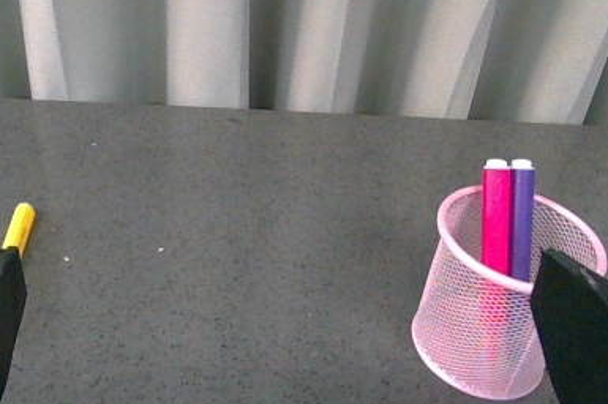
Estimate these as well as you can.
> How far sideways must you move the gripper to be aligned with the purple pen? Answer in a sentence.
The arm's lateral step to align the jaws with the purple pen is 16.9 cm right.
> remaining TCP advance to the purple pen? Answer in a sentence.
The along-axis distance from the fingertips to the purple pen works out to 22.9 cm.
